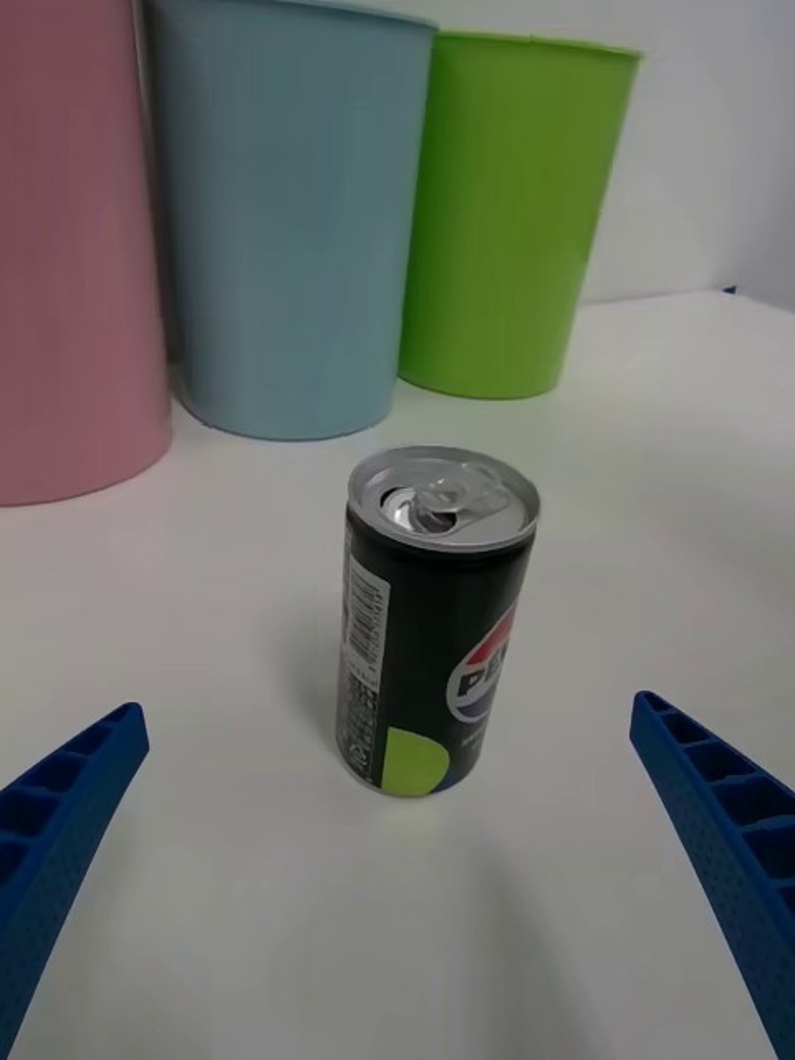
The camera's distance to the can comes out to 15.9 centimetres.
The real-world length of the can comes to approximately 11.1 centimetres.
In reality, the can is 4.8 centimetres wide.
